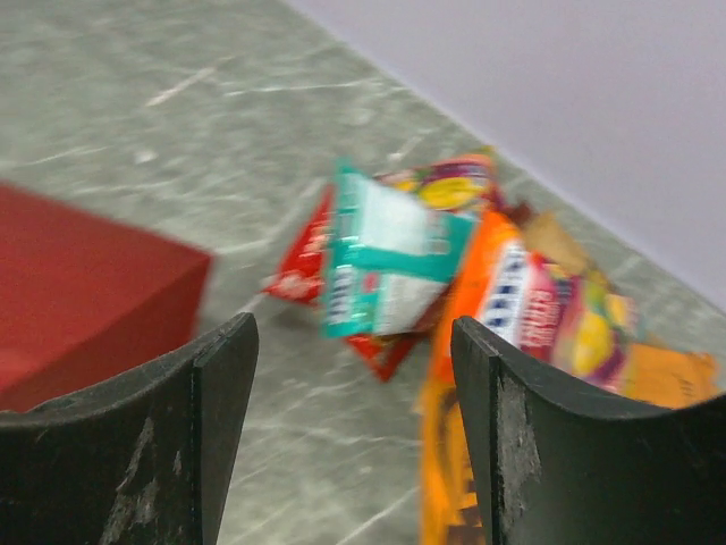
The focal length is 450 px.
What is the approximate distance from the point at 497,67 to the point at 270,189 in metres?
0.257

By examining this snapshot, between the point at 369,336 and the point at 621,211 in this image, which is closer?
the point at 369,336

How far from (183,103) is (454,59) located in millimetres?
288

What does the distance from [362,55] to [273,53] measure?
10.5 cm

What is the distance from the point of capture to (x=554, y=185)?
0.504 meters

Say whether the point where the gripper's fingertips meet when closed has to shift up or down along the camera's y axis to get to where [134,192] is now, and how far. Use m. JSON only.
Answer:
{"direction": "up", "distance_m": 0.088}

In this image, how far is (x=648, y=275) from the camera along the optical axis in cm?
48.1

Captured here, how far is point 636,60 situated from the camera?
0.362m

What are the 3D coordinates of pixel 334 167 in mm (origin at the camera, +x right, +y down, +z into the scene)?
(-39, -106, 463)

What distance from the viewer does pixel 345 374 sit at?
381mm

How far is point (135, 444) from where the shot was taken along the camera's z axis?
7.1 centimetres

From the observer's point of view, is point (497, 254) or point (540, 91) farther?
point (540, 91)

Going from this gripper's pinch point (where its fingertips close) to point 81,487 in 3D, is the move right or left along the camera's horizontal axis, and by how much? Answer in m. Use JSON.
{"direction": "left", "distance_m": 0.036}

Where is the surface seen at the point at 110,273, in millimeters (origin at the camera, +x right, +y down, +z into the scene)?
(-149, 2, 253)

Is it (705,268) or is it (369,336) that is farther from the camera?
(705,268)

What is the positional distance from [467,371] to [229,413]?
65mm

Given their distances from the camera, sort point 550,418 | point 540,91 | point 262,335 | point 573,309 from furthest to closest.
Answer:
1. point 540,91
2. point 262,335
3. point 573,309
4. point 550,418

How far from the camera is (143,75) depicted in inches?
18.39

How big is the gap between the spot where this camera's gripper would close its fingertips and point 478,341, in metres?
0.047

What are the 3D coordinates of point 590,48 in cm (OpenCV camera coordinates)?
(18.8, -18.9, 37.8)

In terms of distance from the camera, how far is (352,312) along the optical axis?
34.0 cm

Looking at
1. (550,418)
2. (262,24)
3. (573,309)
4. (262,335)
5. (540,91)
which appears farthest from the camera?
(262,24)

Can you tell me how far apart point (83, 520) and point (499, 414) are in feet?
0.247

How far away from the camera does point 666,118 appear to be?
381 millimetres

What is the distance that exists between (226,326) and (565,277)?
0.287 metres

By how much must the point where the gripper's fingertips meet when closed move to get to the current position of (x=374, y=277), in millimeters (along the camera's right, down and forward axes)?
(6, -10, 198)

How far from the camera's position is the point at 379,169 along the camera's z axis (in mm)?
473
